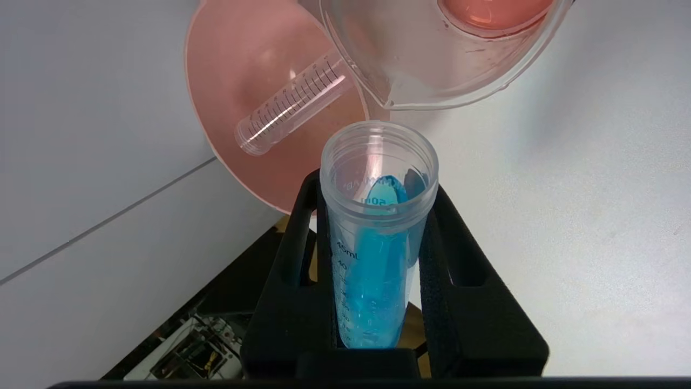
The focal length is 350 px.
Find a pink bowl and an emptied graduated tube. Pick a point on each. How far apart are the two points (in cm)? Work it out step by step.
Pink bowl: pixel (257, 39), depth ≈ 24.6 cm
Emptied graduated tube: pixel (322, 82), depth ≈ 22.5 cm
Offset across the image ≈ 6.0 cm
Depth offset = 24.6 - 22.5 = 2.1 cm
Total distance = √(offset across the image² + depth offset²) = √(6.0² + 2.1²) = 6.4 cm
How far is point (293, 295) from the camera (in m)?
0.077
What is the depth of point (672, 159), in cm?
18.2
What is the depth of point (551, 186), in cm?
22.3
